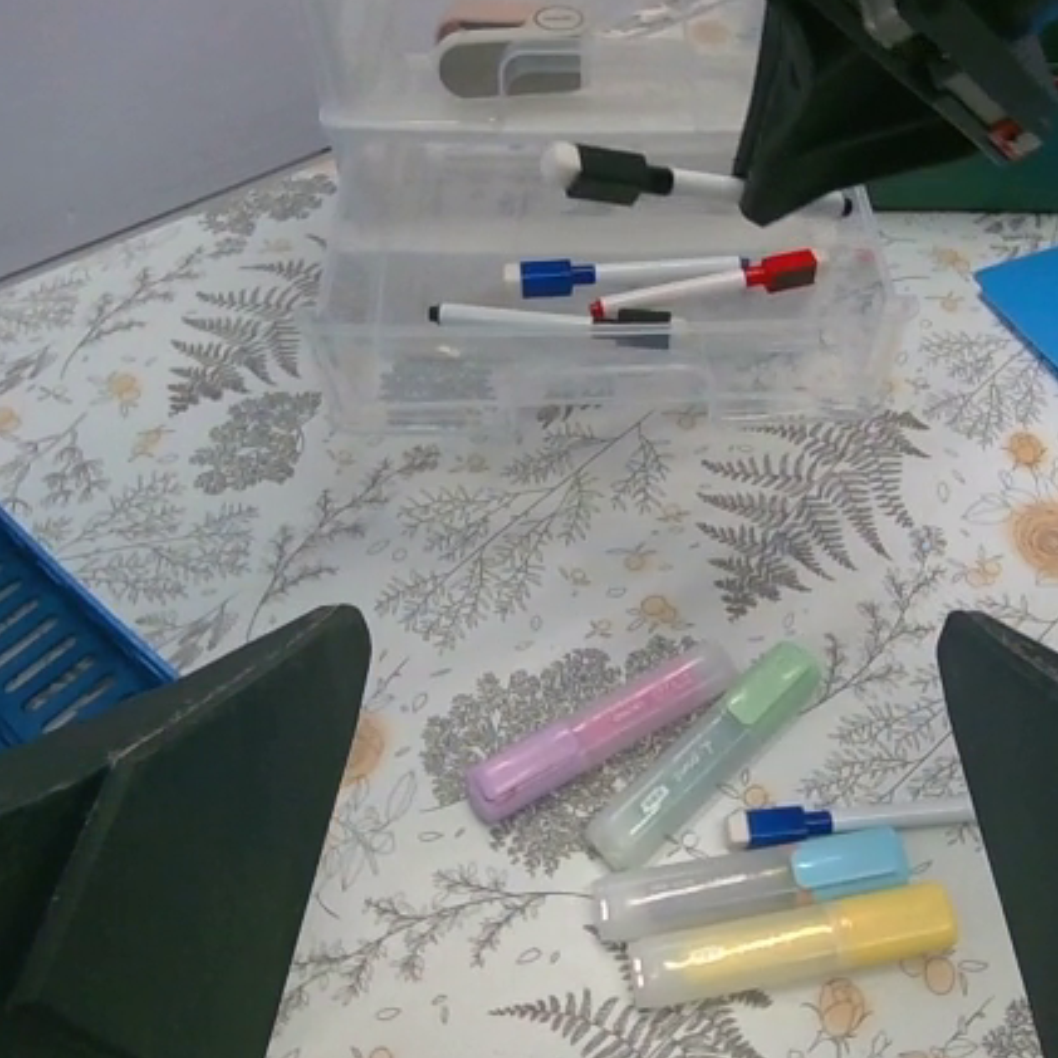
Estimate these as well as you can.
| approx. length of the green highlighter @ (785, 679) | 116mm |
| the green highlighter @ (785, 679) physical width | 24mm |
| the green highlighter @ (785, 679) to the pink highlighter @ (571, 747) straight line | 91mm |
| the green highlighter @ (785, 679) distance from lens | 404mm |
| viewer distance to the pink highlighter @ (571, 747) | 384mm |
